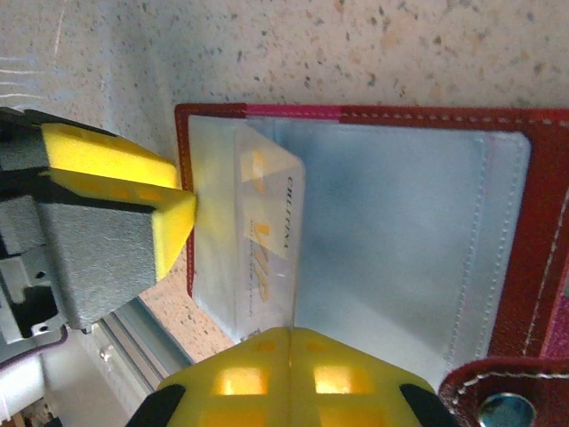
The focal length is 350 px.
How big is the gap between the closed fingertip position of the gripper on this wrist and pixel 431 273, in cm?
4.5

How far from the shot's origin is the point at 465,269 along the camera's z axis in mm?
93

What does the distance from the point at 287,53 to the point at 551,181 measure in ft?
0.291

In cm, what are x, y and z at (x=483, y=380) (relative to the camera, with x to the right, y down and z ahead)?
(5.0, 4.1, 8.8)

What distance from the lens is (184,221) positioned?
0.153 m

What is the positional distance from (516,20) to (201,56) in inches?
4.66

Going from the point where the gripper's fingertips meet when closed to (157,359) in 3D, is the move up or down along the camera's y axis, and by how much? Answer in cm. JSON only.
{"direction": "down", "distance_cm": 7.6}

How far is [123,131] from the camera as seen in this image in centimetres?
21.5

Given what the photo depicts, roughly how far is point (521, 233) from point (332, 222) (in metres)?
0.054

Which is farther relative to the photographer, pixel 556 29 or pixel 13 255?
pixel 13 255

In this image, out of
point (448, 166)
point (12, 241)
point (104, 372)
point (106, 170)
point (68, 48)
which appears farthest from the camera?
point (104, 372)

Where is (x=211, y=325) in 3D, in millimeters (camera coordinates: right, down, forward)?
(-43, 62, 201)

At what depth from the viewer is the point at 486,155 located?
0.085m

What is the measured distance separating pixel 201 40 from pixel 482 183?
4.95 inches

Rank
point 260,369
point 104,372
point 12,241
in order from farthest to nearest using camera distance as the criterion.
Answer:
point 104,372
point 12,241
point 260,369

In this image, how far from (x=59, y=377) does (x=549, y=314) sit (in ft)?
2.253

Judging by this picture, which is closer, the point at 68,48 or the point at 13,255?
the point at 13,255

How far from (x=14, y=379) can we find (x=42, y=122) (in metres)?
0.675

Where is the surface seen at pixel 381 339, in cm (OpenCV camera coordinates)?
(3.2, 4.0, 11.4)

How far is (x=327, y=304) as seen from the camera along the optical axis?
0.416 ft

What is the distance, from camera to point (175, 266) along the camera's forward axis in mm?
213

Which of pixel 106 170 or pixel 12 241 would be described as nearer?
pixel 12 241

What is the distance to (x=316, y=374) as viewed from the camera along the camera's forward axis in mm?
69

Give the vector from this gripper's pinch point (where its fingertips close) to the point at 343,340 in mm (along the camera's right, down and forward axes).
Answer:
(20, 10, 32)

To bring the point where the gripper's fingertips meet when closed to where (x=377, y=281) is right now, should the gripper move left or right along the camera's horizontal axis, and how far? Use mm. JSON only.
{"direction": "right", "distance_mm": 28}

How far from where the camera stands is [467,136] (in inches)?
3.45

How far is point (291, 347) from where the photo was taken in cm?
7.8
